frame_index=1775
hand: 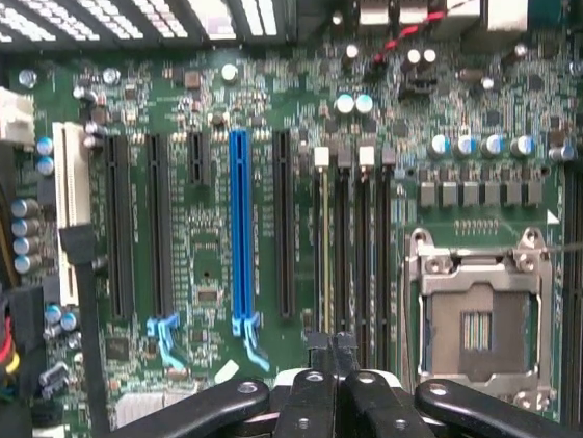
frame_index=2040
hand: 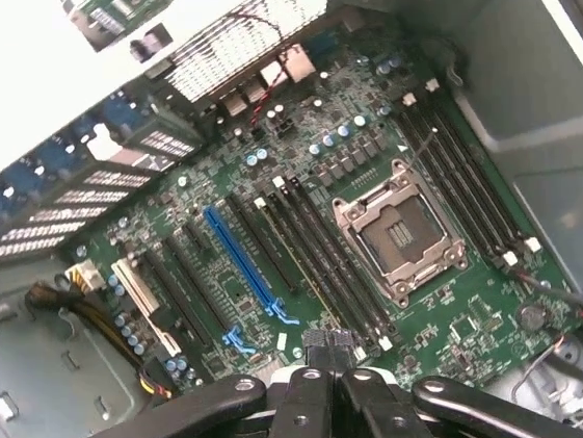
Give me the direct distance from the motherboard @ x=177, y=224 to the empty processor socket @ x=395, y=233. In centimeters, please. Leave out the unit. 17.3
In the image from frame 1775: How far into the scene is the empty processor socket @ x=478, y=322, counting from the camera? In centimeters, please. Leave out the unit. 20.1
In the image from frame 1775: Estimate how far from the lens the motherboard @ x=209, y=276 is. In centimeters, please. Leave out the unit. 20.7
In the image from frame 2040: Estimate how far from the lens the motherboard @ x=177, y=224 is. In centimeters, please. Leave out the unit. 33.0
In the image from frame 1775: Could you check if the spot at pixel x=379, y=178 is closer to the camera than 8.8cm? no
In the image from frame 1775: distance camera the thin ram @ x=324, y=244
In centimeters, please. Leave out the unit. 20.1
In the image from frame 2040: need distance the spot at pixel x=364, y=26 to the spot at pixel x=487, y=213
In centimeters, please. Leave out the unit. 17.5
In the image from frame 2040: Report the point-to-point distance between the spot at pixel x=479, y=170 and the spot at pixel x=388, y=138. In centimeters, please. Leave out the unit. 7.5
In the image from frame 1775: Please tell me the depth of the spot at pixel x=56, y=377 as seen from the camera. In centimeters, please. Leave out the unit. 20.7
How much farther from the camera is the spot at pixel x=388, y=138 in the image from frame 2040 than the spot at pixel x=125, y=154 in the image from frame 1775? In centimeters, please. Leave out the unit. 11.9
